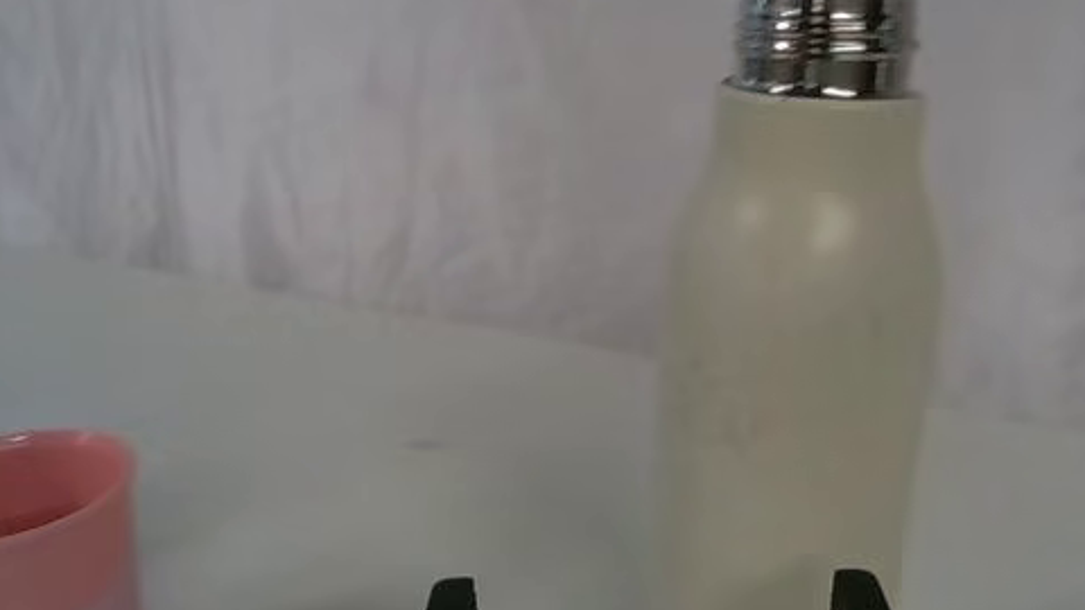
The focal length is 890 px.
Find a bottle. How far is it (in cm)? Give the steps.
Pixel: (805, 260)
Opposite edges: (664, 375), (922, 404)
Size in pixels = √((922 - 664)² + (404 - 375)²) = 260 px
Actual size ≈ 5.9 cm
Depth = focal length · actual size / size in pixels = 890 · 5.9 / 260 = 20.2 cm
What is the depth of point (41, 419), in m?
0.478
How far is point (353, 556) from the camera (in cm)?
36.7
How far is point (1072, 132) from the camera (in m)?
0.507
